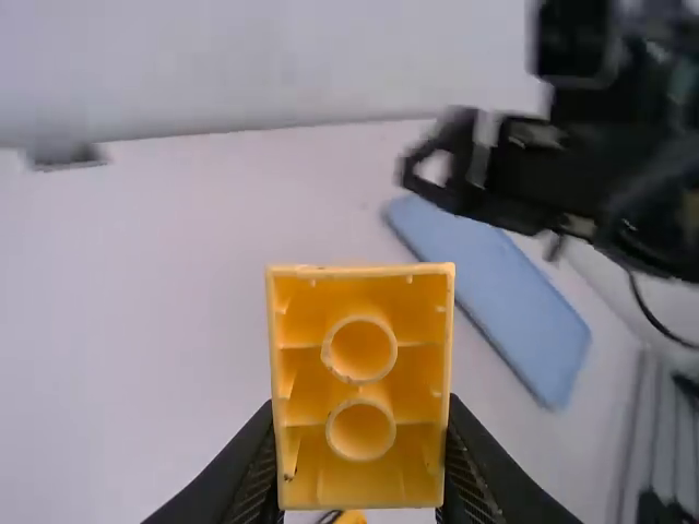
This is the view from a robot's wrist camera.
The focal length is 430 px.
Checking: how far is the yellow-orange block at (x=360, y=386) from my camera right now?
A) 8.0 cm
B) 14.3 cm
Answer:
A
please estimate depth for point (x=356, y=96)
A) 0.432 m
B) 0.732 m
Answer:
B
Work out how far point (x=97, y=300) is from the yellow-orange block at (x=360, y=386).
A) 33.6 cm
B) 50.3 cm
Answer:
A
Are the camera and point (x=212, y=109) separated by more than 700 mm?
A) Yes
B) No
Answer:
B
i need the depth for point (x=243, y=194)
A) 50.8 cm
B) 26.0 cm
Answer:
A
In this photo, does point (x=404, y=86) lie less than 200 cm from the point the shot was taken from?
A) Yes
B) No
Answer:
A
